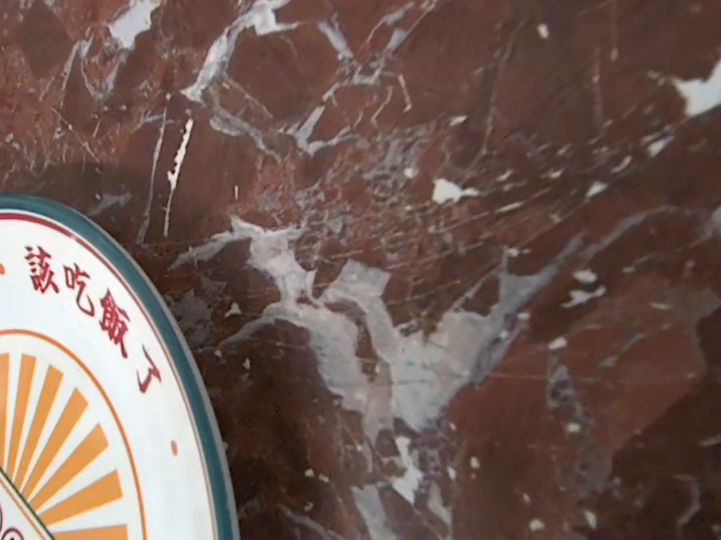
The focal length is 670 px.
sensor-to-spot at pixel (113, 431) distance - 7.2 in.
sensor-to-spot at pixel (84, 471) distance - 7.3 in.
less depth (the spot at pixel (241, 213) vs the spot at pixel (495, 193)) - The spot at pixel (495, 193).
farther target (the spot at pixel (230, 69), the spot at pixel (694, 381)) - The spot at pixel (230, 69).
distance between the spot at pixel (694, 381) and the spot at pixel (84, 471) - 5.9 in.
Distance (the spot at pixel (495, 193), the spot at pixel (113, 431)) - 4.6 in.
